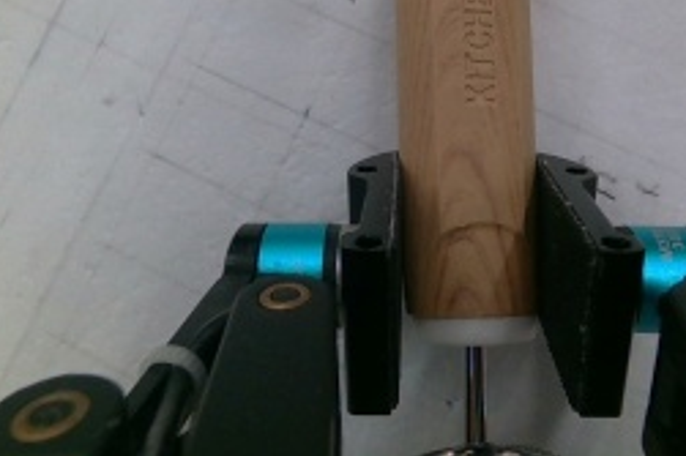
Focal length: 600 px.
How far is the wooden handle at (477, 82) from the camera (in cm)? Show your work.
Actual span ≈ 2.0 cm
Endpoints: (399, 84), (530, 81)
Apparent span = √((530 − 399)² + (84 − 81)²) = 131 px
Depth = focal length × actual span ÷ apparent span = 600 × 2.0 ÷ 131 = 9.2 cm
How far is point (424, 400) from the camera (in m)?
0.11
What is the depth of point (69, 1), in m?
0.12
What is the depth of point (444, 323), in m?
0.08
